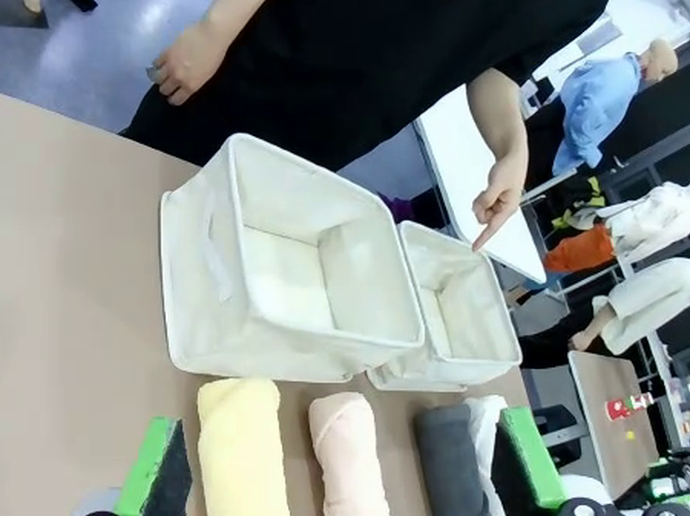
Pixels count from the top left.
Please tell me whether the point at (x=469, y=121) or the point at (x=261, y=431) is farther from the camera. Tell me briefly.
The point at (x=469, y=121) is deeper.
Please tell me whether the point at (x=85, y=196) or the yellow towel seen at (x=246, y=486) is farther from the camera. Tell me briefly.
The point at (x=85, y=196) is deeper.
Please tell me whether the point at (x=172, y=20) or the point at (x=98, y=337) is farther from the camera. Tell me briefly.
The point at (x=172, y=20) is deeper.
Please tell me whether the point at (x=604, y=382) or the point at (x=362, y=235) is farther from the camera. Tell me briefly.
The point at (x=604, y=382) is deeper.
